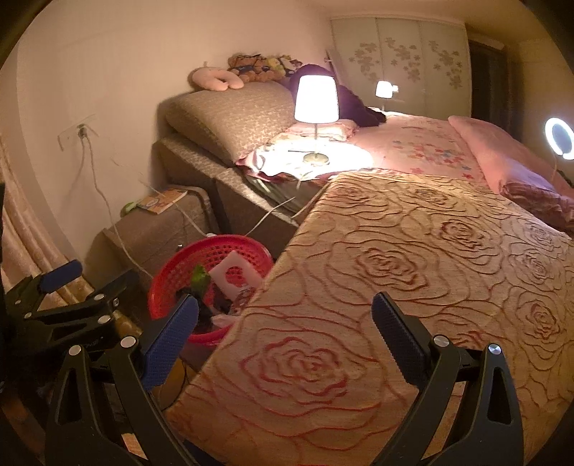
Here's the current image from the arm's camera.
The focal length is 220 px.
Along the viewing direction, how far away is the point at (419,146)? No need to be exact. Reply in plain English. Approximately 0.93 metres.
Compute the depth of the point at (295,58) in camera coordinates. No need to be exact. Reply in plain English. It's 1.81 metres away.
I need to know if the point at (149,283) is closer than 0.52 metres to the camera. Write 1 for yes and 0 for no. 0
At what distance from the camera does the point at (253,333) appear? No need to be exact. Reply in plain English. About 0.17 metres from the camera.
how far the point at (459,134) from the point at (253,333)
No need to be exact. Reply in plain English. It comes to 1.84 metres.
